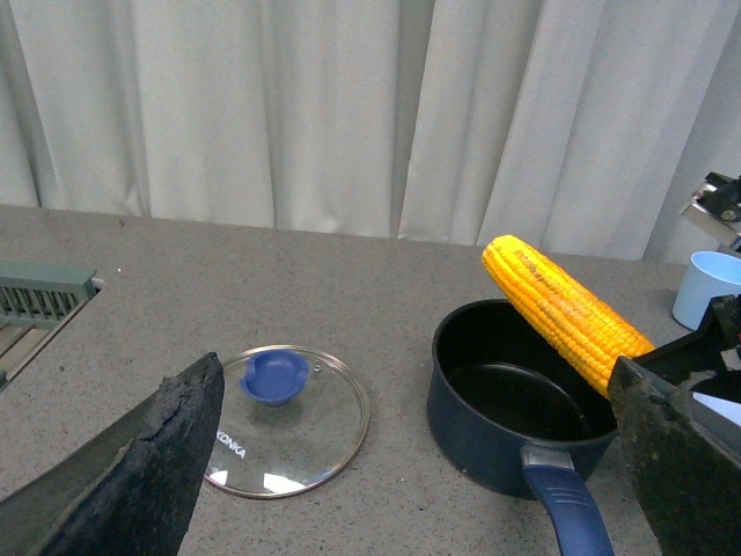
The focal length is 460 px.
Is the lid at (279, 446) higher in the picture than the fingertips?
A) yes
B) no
B) no
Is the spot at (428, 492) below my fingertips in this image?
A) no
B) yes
B) yes
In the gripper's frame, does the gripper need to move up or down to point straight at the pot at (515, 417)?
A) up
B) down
B) down
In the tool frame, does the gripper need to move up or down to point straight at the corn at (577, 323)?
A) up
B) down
B) down
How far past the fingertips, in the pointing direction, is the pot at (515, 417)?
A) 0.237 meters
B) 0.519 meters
A) 0.237 meters
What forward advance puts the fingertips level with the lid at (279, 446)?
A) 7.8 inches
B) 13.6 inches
A) 7.8 inches
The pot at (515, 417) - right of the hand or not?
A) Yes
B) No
A) Yes
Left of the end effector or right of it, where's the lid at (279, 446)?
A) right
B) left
B) left
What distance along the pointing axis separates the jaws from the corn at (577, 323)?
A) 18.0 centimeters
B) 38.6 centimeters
A) 18.0 centimeters
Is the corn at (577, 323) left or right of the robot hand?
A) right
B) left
A) right
